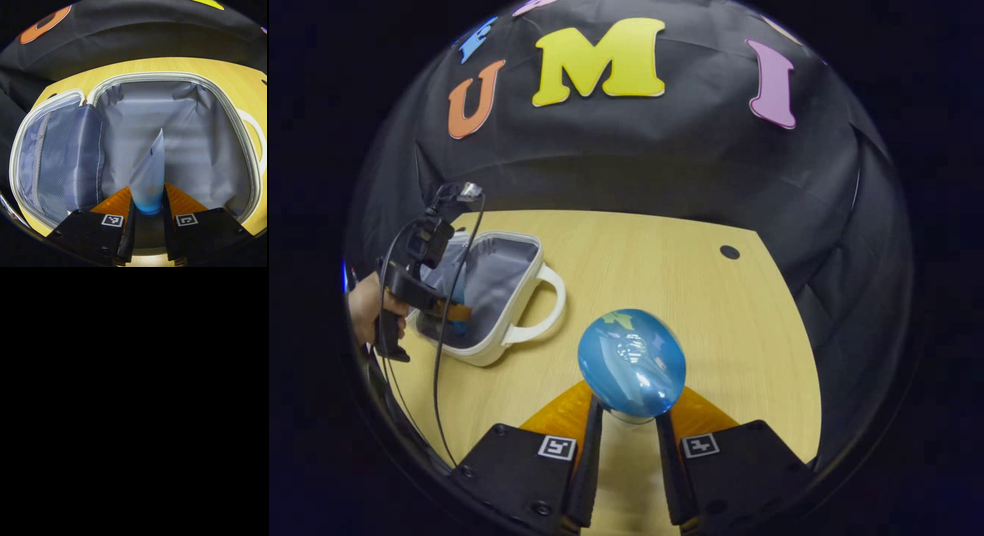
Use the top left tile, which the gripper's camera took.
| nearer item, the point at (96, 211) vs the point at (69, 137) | the point at (96, 211) |
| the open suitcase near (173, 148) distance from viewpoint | 6.5 inches |
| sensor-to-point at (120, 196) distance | 4.3 inches |
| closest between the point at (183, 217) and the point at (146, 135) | the point at (183, 217) |
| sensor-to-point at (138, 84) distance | 7.2 inches |
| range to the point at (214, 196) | 4.4 inches |
